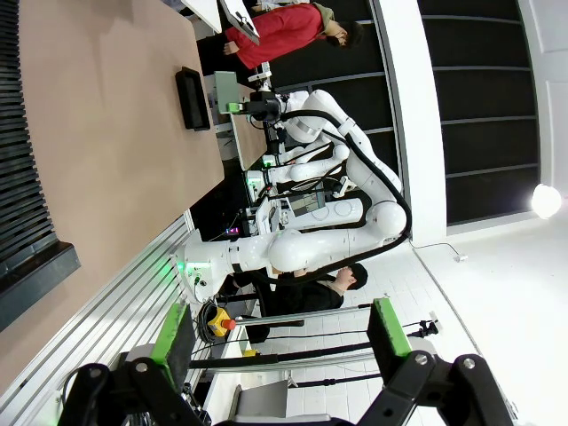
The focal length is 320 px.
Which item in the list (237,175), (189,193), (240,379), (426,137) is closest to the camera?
(189,193)

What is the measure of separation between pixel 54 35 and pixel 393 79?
15.271ft

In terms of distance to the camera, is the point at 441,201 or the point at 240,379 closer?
the point at 240,379

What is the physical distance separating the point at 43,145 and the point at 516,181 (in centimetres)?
623.2

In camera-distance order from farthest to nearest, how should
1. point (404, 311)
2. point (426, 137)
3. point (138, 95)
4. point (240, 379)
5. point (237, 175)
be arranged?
point (426, 137), point (404, 311), point (237, 175), point (240, 379), point (138, 95)

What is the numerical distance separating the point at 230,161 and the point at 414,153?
3227mm

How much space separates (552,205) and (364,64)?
10.700 ft

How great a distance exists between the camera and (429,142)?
437.5cm

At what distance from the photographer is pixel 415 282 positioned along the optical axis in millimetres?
4039

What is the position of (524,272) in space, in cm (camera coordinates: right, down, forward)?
(325.3, 74.2, 342.7)

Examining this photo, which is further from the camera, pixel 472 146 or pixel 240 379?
pixel 472 146

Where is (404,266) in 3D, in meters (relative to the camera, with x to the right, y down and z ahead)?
(1.781, 0.721, 4.487)

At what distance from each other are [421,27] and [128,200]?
15.834 ft

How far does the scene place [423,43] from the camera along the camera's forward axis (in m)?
3.878

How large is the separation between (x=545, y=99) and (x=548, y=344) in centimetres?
405.8

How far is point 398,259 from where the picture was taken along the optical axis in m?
4.707

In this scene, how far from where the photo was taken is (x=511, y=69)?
13.136 feet

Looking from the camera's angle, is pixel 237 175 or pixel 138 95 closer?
pixel 138 95

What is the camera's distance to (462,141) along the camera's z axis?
4515mm

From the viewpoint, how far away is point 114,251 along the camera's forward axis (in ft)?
1.522

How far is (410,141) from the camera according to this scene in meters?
4.396

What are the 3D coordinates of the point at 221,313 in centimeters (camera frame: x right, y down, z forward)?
(-21.8, 33.7, 108.2)

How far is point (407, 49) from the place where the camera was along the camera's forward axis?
154.68 inches
